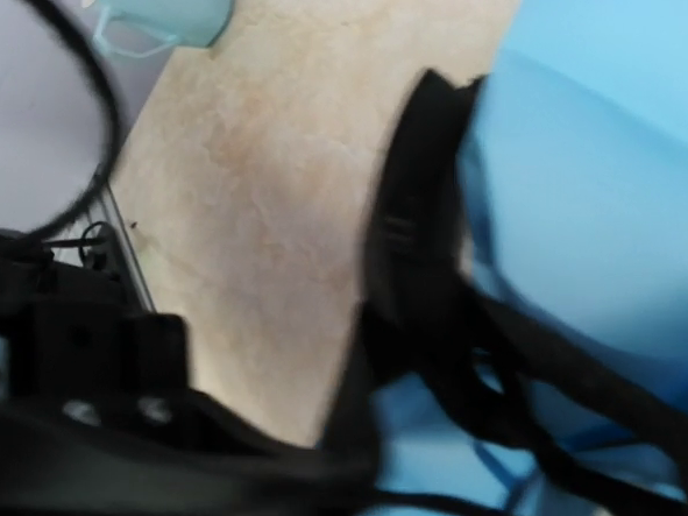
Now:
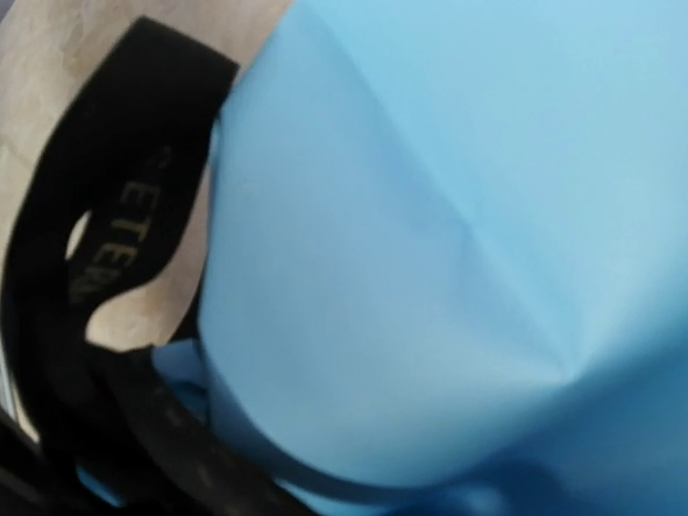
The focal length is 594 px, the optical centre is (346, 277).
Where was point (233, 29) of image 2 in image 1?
[386, 98]
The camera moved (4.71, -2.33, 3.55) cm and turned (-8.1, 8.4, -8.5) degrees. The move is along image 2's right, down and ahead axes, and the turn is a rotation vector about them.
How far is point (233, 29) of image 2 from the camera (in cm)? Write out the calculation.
Match in image 1: (386, 98)
Lens distortion: too large to triangulate
Depth by eye ≈ 26.4 cm
